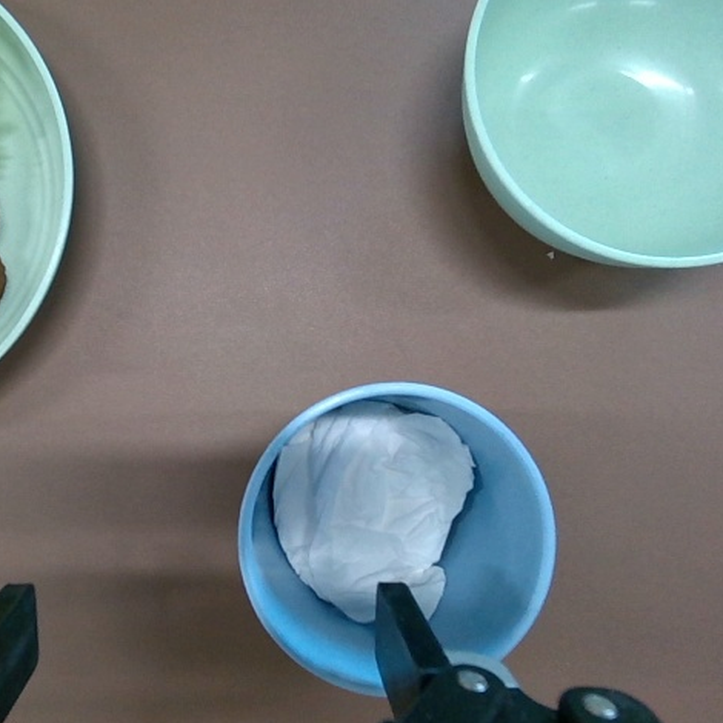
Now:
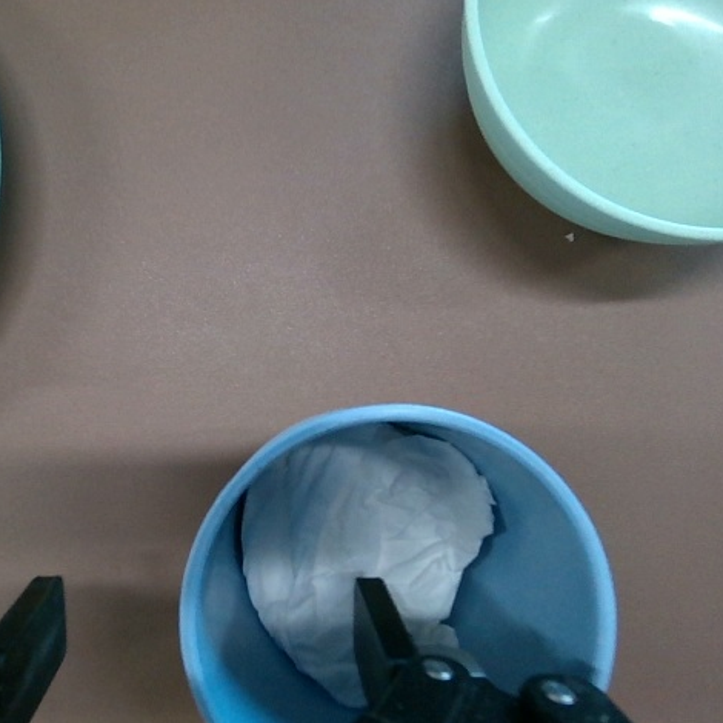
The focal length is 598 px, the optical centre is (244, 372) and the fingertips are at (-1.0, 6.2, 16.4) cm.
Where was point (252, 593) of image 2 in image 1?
[282, 540]
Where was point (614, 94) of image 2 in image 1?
[591, 134]
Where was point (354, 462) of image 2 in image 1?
[365, 434]
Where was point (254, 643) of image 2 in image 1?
[284, 578]
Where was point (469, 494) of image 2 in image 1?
[456, 460]
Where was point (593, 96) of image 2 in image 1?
[572, 136]
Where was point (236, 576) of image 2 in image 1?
[270, 528]
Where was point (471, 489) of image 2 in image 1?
[457, 456]
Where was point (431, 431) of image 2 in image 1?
[426, 409]
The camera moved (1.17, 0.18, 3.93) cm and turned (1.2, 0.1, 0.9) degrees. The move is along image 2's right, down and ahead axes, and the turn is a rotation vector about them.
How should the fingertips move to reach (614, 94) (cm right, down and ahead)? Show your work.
In image 1: (591, 134)
Lens distortion: small
With the camera's turn undone = (591, 134) rotated by (-1.2, -0.1, -0.9) degrees = (583, 143)
Shift in y = 143 − 94 = 49 px
Pixels from centre = 143 − 372 = -229 px
Depth = (focal length × move down − pixels from centre × move ahead) ÷ shift = (598 × 0.18 − (-229) × 3.93) ÷ 49 = (107.64 − (-899.97)) ÷ 49 = 1007.61 ÷ 49 = 20.6 cm
Right of the camera ≈ 12.9 cm
Down from the camera ≈ -9.7 cm
Offset = (right, down, depth) − fingertips = (12.9, -9.7, 20.6) − (-1.0, 6.2, 16.4) = (13.9, -15.9, 4.2) cm
Between the fingers? no
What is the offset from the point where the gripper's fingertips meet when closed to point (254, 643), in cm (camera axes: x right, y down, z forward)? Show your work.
In image 1: (284, 578)
Lens distortion: small
With the camera's turn undone = (284, 578) rotated by (-1.2, -0.1, -0.9) degrees = (287, 591)
Shift in y = 591 − 643 = -52 px
Pixels from centre = 591 − 372 = 219 px
Depth = (focal length × move down − pixels from centre × move ahead) ÷ shift = (598 × 0.18 − 219 × 3.93) ÷ (-52) = (107.64 − 860.67) ÷ (-52) = -753.03 ÷ (-52) = 14.5 cm
Right of the camera = (x − centre x) × depth ÷ focal length = (254 − 244) × 14.5 ÷ 598 = 0.2 cm
Down from the camera = (y − centre y) × depth ÷ focal length = (643 − 372) × 14.5 ÷ 598 = 6.6 cm
Offset = (right, down, depth) − fingertips = (0.2, 6.6, 14.5) − (-1.0, 6.2, 16.4) = (1.2, 0.4, -1.9) cm
Between the fingers? yes
